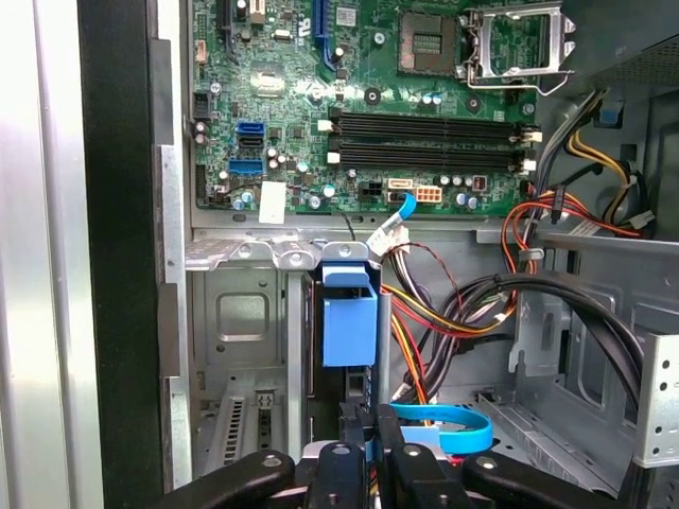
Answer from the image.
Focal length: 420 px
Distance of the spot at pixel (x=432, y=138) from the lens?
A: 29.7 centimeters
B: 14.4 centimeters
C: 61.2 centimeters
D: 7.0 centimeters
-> A
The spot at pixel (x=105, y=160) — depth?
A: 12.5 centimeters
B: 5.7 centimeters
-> A
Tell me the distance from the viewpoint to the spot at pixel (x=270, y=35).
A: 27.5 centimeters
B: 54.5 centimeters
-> A
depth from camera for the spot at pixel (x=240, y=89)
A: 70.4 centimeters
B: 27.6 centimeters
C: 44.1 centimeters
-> B
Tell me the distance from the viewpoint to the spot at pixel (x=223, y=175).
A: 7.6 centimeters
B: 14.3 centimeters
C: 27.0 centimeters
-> C
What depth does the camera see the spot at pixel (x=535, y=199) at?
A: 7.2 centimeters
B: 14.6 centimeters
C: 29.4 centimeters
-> C
